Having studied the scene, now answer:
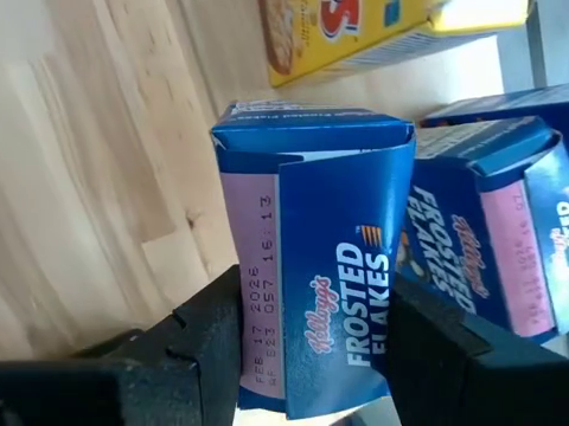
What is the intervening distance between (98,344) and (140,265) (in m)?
0.079

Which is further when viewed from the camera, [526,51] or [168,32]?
[526,51]

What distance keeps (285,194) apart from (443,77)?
221 millimetres

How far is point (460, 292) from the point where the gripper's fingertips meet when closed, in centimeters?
7.4

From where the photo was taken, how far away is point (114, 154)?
0.325 m

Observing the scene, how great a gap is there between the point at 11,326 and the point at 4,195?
0.111m

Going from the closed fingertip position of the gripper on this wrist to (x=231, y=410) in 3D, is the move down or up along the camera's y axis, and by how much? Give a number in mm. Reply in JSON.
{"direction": "down", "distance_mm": 25}

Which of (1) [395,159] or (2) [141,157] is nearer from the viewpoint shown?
(1) [395,159]

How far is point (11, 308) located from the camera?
0.314 m

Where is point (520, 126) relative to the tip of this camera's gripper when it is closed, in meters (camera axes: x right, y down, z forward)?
(0.072, -0.048, 0.022)

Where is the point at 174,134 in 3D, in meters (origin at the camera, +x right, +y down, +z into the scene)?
(-0.098, -0.070, 0.340)

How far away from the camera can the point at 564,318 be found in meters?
0.132

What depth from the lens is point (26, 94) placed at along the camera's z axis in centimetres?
29.7

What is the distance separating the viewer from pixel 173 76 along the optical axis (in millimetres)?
333

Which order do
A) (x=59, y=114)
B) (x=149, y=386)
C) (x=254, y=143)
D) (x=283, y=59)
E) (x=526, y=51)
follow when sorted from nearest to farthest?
1. (x=149, y=386)
2. (x=254, y=143)
3. (x=283, y=59)
4. (x=59, y=114)
5. (x=526, y=51)

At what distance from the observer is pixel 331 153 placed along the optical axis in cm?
7.5

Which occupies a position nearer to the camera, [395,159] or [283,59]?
[395,159]

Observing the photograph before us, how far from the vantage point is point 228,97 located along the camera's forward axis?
20.7 centimetres

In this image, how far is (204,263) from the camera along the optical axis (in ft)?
1.204

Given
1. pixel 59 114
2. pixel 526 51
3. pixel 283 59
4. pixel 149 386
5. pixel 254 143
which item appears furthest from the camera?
pixel 526 51

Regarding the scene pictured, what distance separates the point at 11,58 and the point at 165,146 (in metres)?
0.131

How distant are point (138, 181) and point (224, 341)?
28.9 cm

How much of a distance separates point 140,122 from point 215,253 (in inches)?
5.40

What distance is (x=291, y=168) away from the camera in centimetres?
7.5

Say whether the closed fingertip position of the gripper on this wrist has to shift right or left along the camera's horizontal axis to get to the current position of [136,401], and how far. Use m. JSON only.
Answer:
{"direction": "left", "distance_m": 0.024}

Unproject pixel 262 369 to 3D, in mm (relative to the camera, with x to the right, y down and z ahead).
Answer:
(-5, 36, 88)

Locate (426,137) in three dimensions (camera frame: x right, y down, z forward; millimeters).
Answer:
(61, -33, 168)
